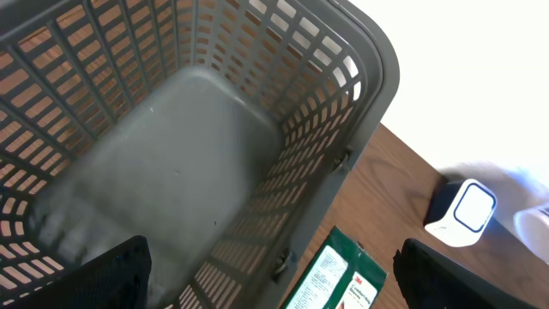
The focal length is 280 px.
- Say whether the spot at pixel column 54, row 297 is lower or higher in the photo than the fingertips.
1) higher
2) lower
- 2
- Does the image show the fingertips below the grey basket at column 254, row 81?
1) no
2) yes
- 2
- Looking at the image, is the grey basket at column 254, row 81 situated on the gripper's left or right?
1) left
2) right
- 1
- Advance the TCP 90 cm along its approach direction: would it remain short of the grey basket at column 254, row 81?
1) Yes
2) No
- 2
